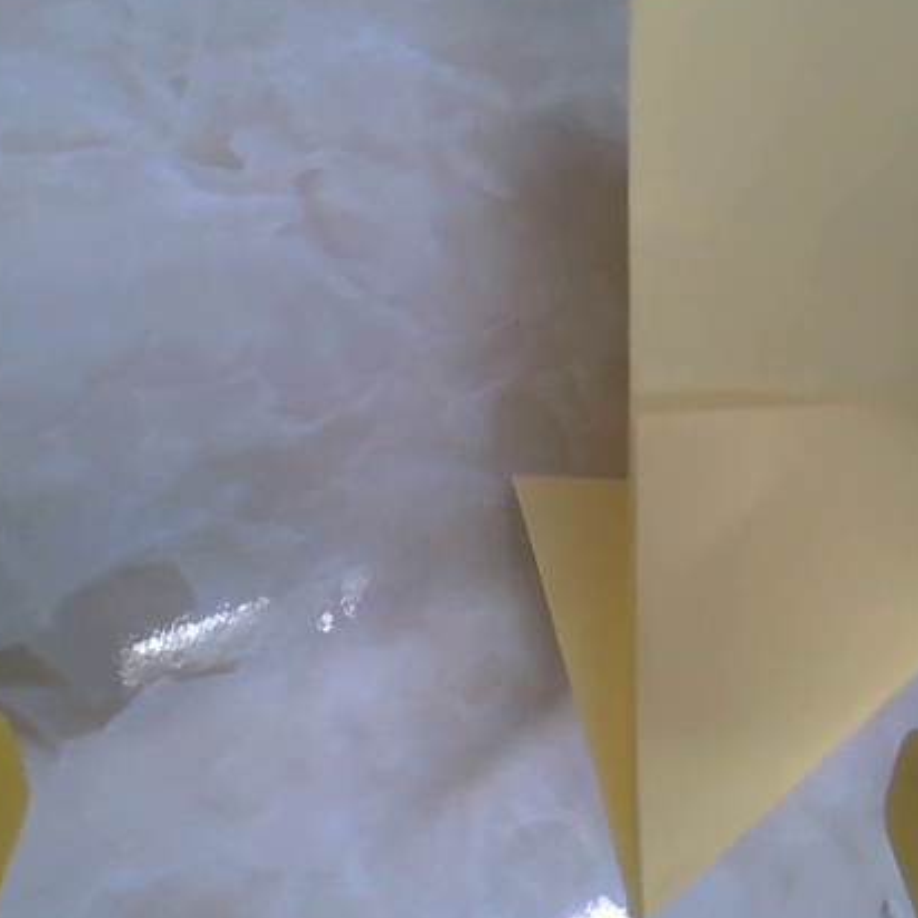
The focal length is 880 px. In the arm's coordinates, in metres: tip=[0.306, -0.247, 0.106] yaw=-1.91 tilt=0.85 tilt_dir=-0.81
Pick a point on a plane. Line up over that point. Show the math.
Plane: pixel (823, 304)
Going straight down, the gripper lands at: (241, 731)
Gap right in the picture: about 0.065 m
Gap up in the picture: about 0.068 m
Picture right, in the arm's axes = (cos(yaw), sin(yaw)) = (cos(-1.91), sin(-1.91)) = (-0.333, -0.943)
Picture up, in the arm's axes = (-sin(yaw), cos(yaw)) = (0.943, -0.333)
Move = gap right * picture right + gap up * picture up = 0.065 * (-0.333, -0.943) + 0.068 * (0.943, -0.333) = (0.042, -0.084) m
New position = tip + move = (0.306, -0.247) + (0.042, -0.084) = (0.348, -0.331) m
Distance to move = sqrt(0.042^2 + (-0.084)^2) = 0.094 m
Lined up before moving (within 0.02 m)? 0.094 >= 0.02, so no
